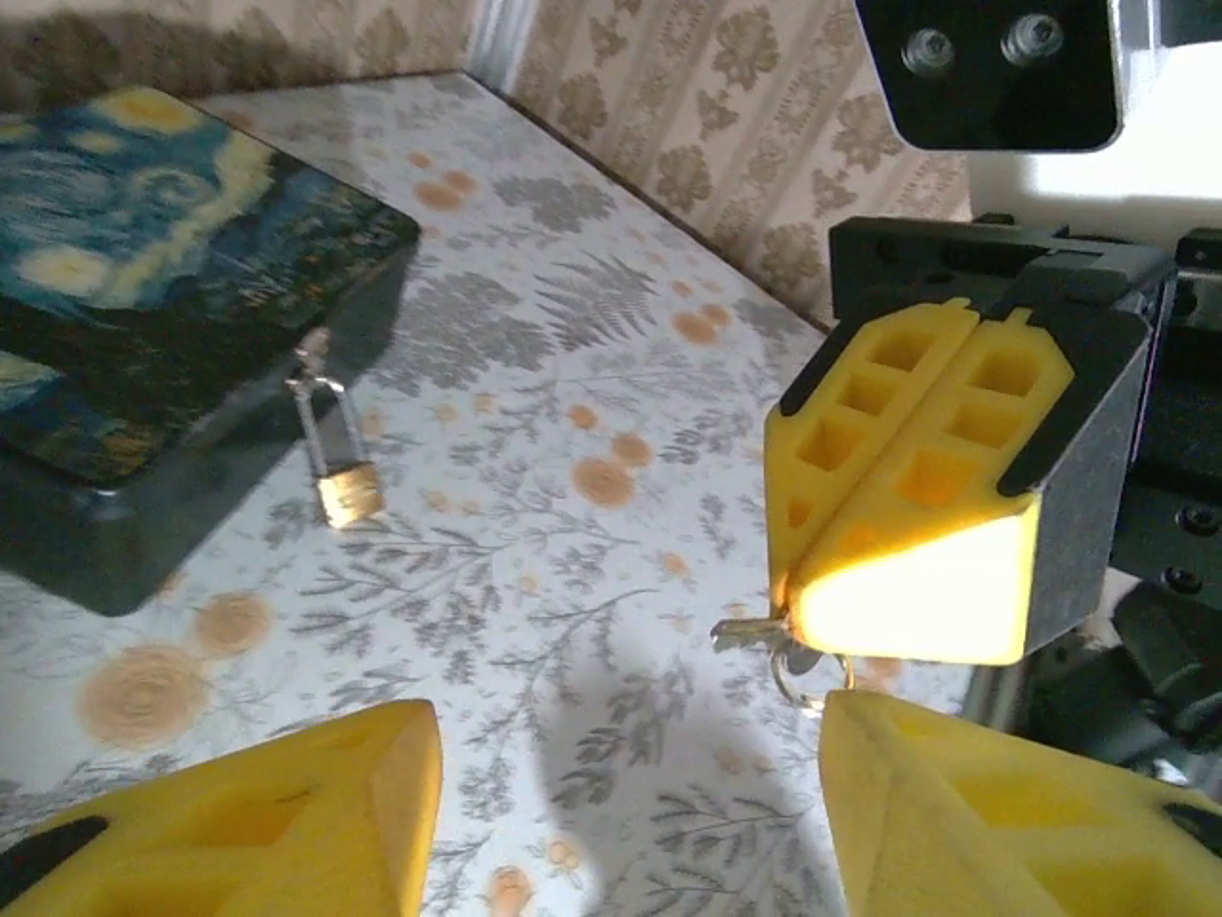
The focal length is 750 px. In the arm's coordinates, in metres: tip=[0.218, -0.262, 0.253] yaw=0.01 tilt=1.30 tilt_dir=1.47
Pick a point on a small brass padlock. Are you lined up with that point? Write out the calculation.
Small brass padlock: at (346, 490)
Where the gripper would land if lowered straight down: below the image
Gap right in the image: about -0.067 m
Gap up in the image: about 0.213 m
Image right, in the arm's axes = (cos(yaw), sin(yaw)) = (cos(0.01), sin(0.01)) = (1.000, 0.010)
Image up, in the arm's axes = (-sin(yaw), cos(yaw)) = (-0.010, 1.000)
Move = gap right * image right + gap up * image up = -0.067 * (1.000, 0.010) + 0.213 * (-0.010, 1.000) = (-0.069, 0.212) m
Goal = tip + move = (0.218, -0.262) + (-0.069, 0.212) = (0.149, -0.050) m
Length of the move = sqrt((-0.069)^2 + 0.212^2) = 0.223 m
Lined up (within 0.02 m)? 0.223 >= 0.02, so no
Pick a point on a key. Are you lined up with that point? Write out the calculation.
Key: at (753, 627)
Where the gripper would land if lowered straight down: below the image
Gap right in the image: about 0.025 m
Gap up in the image: about 0.027 m
Image right, in the arm's axes = (cos(yaw), sin(yaw)) = (cos(0.01), sin(0.01)) = (1.000, 0.010)
Image up, in the arm's axes = (-sin(yaw), cos(yaw)) = (-0.010, 1.000)
Move = gap right * image right + gap up * image up = 0.025 * (1.000, 0.010) + 0.027 * (-0.010, 1.000) = (0.025, 0.027) m
Goal = tip + move = (0.218, -0.262) + (0.025, 0.027) = (0.243, -0.235) m
Length of the move = sqrt(0.025^2 + 0.027^2) = 0.037 m
Lined up (within 0.02 m)? 0.037 >= 0.02, so no
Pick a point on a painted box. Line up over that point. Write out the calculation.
Painted box: at (134, 287)
Where the gripper would land if lowered straight down: below the image
Gap right in the image: about -0.169 m
Gap up in the image: about 0.233 m
Image right, in the arm's axes = (cos(yaw), sin(yaw)) = (cos(0.01), sin(0.01)) = (1.000, 0.010)
Image up, in the arm's axes = (-sin(yaw), cos(yaw)) = (-0.010, 1.000)
Move = gap right * image right + gap up * image up = -0.169 * (1.000, 0.010) + 0.233 * (-0.010, 1.000) = (-0.171, 0.231) m
Goal = tip + move = (0.218, -0.262) + (-0.171, 0.231) = (0.047, -0.031) m
Length of the move = sqrt((-0.171)^2 + 0.231^2) = 0.287 m
Lined up to begin with (within 0.02 m)? 0.287 >= 0.02, so no
